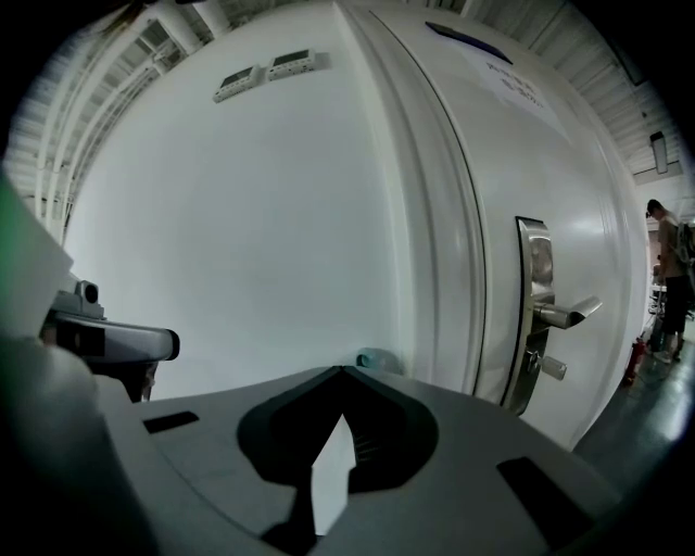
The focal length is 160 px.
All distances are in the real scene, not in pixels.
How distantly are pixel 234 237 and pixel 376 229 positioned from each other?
0.518 feet

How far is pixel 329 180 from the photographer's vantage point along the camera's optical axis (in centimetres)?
16.5

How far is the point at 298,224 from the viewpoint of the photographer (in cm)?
16.9

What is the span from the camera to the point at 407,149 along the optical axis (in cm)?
13.1

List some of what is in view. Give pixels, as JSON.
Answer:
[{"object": "door handle", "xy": [554, 316]}]

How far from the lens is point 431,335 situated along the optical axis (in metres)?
0.14

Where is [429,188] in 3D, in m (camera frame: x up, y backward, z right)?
(0.087, -0.136, 0.079)

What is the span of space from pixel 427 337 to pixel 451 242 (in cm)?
9.3

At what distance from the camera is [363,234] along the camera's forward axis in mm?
167

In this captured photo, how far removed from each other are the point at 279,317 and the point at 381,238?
139mm

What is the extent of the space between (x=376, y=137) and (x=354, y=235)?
12.0 cm

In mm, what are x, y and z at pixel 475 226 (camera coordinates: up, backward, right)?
(60, -152, 143)

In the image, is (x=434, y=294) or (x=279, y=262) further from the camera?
(x=279, y=262)

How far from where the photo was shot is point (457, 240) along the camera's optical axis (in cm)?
14.3

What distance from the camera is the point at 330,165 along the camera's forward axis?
6.46 inches

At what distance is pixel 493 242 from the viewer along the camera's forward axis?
6.10 inches
